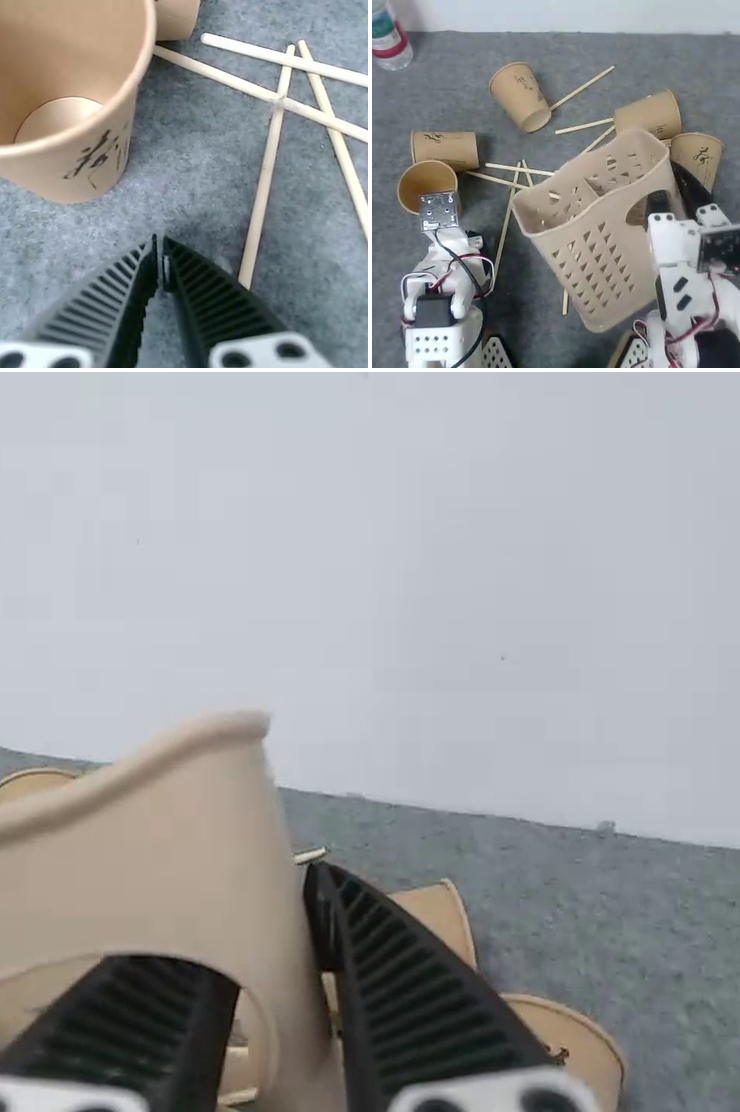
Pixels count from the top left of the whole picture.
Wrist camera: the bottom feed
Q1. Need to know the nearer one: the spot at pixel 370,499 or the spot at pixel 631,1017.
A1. The spot at pixel 631,1017.

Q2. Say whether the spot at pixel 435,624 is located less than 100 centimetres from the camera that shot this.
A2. Yes.

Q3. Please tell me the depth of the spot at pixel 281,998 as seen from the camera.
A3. 10.9 centimetres.

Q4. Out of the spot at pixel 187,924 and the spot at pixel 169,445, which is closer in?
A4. The spot at pixel 187,924.

